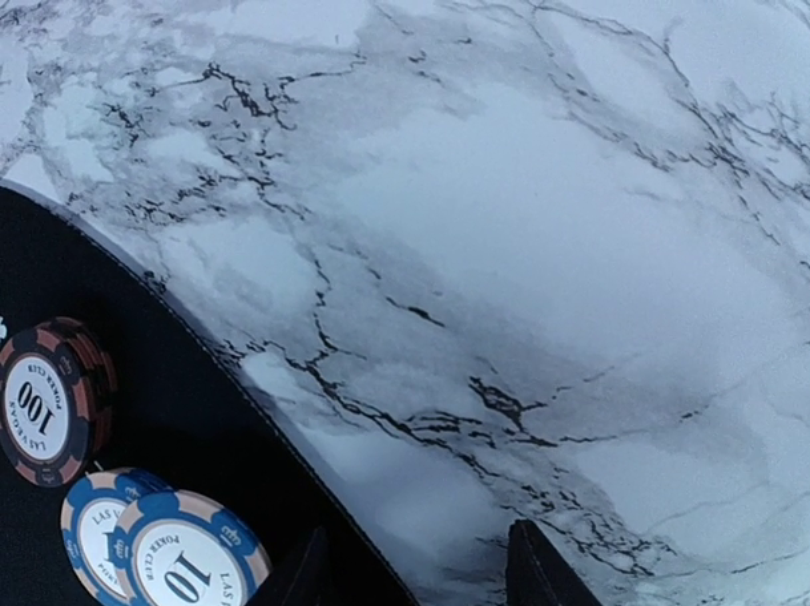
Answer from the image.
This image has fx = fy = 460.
In this image, is the blue chip at 99,497 less than 100 mm from the tips of the fingers? Return a boolean.
True
